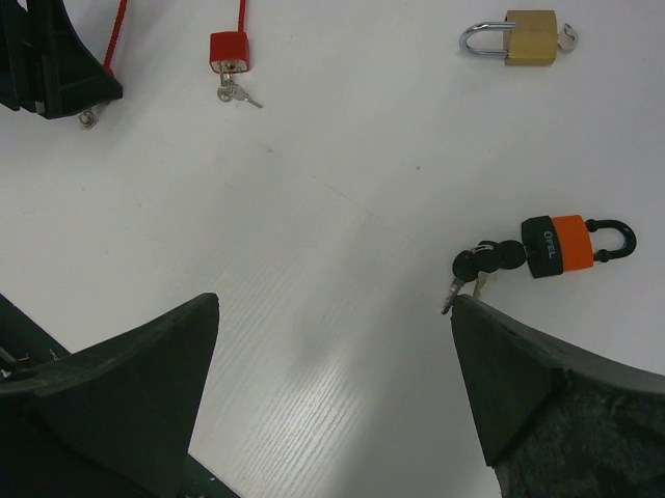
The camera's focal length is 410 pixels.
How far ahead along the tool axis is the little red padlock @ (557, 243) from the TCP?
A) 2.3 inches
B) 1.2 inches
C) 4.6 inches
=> C
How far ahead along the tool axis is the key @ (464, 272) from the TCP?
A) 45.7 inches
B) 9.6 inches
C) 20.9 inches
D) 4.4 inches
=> D
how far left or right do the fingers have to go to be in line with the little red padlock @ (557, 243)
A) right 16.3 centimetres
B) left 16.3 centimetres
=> A
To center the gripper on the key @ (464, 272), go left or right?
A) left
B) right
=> B
